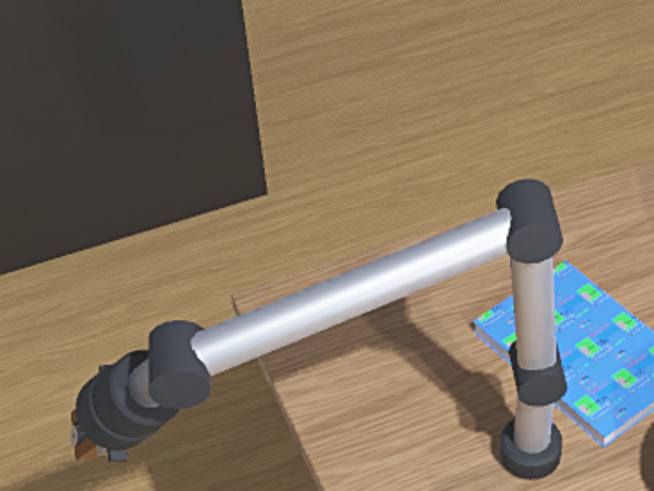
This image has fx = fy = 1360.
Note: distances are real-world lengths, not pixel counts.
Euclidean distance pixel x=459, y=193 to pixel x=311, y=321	5ft.
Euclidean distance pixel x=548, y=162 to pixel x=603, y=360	4ft.
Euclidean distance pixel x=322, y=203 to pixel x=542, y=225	5ft.
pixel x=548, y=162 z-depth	9ft.
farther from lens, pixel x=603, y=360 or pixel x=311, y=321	Pixel x=603, y=360.
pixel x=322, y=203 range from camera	9ft.
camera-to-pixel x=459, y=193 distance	9ft.
